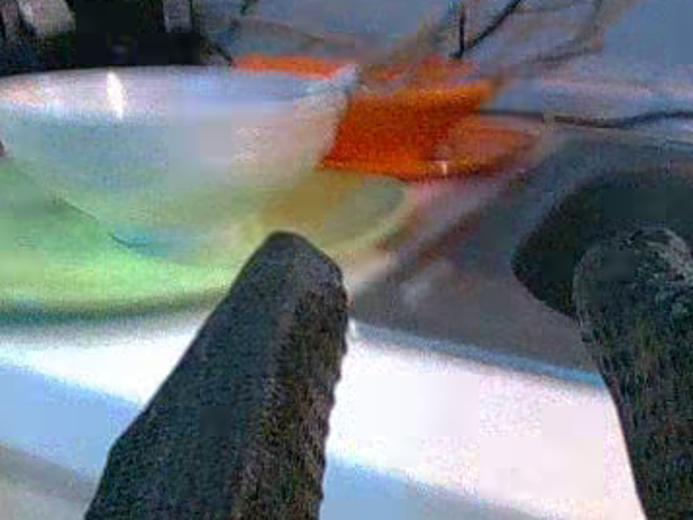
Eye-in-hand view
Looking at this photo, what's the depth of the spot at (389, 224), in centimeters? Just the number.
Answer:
36.0
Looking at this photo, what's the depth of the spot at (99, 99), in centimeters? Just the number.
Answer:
42.9
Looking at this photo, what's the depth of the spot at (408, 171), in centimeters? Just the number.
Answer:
48.9
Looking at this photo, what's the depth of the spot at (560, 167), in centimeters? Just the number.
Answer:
52.5
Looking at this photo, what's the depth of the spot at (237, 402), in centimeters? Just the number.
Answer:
6.9
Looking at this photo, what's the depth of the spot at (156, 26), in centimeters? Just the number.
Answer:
76.4
